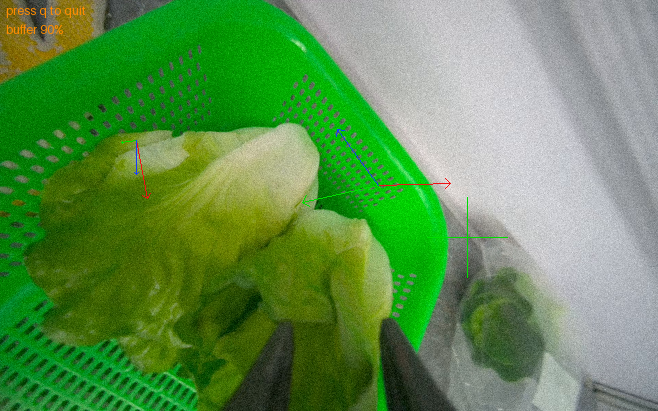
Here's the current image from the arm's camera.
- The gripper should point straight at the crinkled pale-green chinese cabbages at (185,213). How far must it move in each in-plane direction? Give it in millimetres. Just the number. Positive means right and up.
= -75, 30
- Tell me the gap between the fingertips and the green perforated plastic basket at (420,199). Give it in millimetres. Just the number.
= 154
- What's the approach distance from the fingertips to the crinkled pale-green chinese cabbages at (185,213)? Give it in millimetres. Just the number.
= 41
